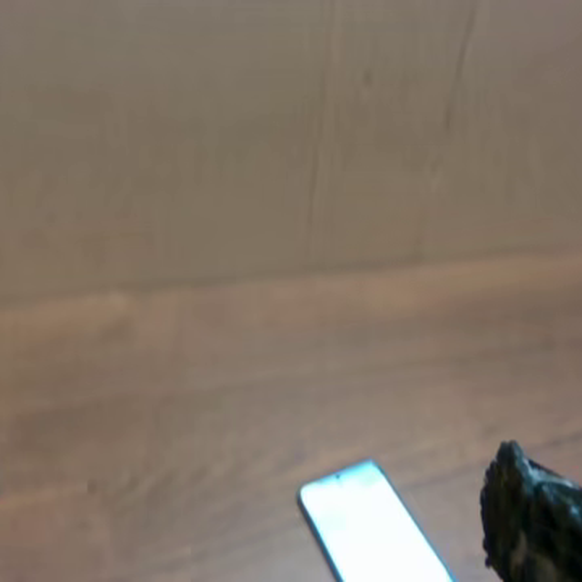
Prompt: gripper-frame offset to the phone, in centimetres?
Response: right: 10.0, down: 27.2 and forward: 19.6

